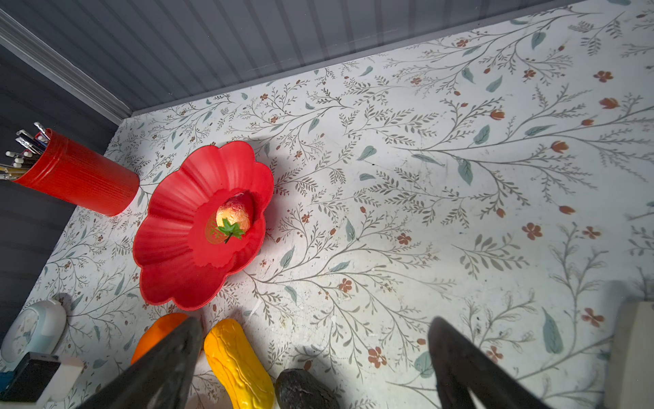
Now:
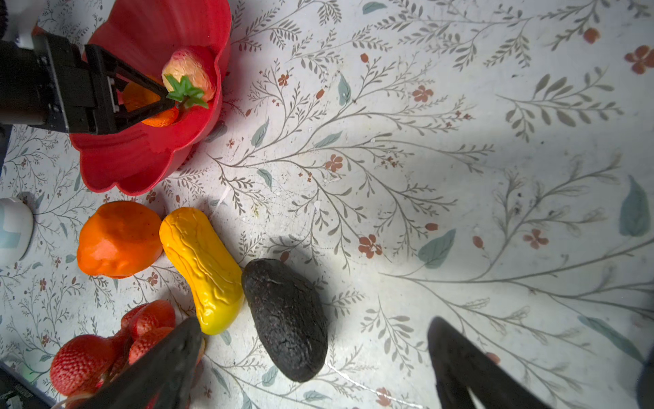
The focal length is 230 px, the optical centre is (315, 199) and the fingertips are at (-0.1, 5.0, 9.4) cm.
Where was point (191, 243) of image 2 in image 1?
[234, 354]
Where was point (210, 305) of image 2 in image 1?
out of view
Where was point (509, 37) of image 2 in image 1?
[454, 207]
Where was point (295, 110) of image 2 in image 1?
[314, 241]
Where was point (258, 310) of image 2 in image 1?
out of view
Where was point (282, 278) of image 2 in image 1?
[311, 388]
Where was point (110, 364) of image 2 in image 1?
out of view
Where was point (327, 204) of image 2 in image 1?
[342, 319]
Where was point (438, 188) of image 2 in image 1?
[422, 310]
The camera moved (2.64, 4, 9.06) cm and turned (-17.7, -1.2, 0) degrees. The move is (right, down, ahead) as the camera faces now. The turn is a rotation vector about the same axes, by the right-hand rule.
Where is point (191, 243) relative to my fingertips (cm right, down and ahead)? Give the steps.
In image 1: (234, 354)
Lens distortion: small
Without the rotation = (234, 354) rotated by (17.7, 1.2, 0) degrees = (250, 266)
Shift in x = 250 - 191 = 59 px
Pixels from centre = 250 - 315 = -65 px
Depth = (focal length * move right - pixels from centre * move ahead) / shift = (230 * 2.64 - (-65) * 9.06) / 59 = (607.2 - (-588.9)) / 59 = 1196.1 / 59 = 20.3 cm
Right of the camera: about -10.9 cm
Down from the camera: about 3.6 cm
From the fingertips = (right, down, depth) - fingertips = (-10.9, 3.6, 20.3) - (-0.1, 5.0, 9.4) = (-10.8, -1.4, 10.9) cm
If I closed now, would that point be between the fingertips? no
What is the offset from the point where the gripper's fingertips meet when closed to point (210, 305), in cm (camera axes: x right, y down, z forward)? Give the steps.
In image 1: out of view, so can't triangulate
Depth: about 18.9 cm
Right of the camera: about -8.6 cm
Down from the camera: about 8.2 cm
From the fingertips = (right, down, depth) - fingertips = (-8.6, 8.2, 18.9) - (-0.1, 5.0, 9.4) = (-8.5, 3.2, 9.5) cm
If I closed now, would that point be between the fingertips? no
